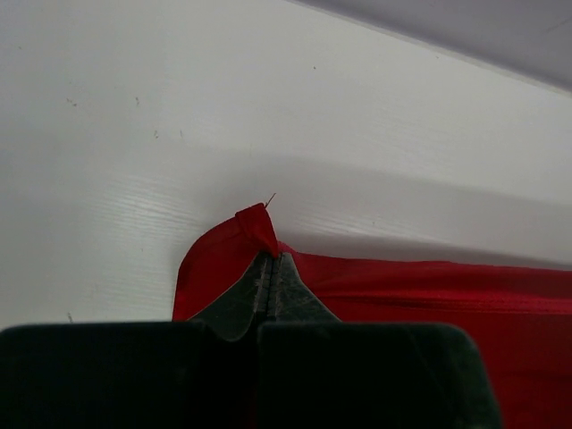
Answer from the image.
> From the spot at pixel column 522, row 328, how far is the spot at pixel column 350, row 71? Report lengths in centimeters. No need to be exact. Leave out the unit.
29
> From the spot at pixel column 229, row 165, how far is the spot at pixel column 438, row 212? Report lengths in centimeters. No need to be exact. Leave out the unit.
20
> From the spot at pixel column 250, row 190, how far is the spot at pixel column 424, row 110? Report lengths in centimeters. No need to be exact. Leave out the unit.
18
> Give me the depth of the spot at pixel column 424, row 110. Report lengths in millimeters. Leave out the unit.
325
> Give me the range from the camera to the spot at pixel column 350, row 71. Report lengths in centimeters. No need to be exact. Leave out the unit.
31
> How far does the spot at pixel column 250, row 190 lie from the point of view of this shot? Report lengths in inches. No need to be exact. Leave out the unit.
11
